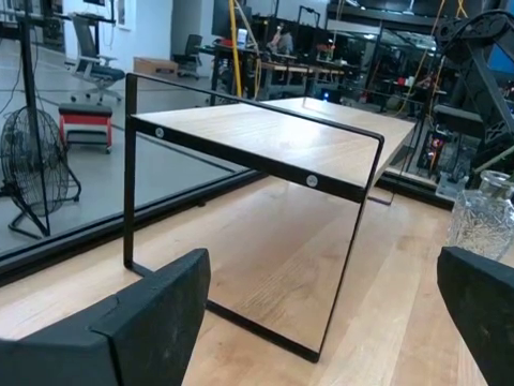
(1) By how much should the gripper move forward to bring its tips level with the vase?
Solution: roughly 24.9 centimetres
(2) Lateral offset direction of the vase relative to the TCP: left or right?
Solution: right
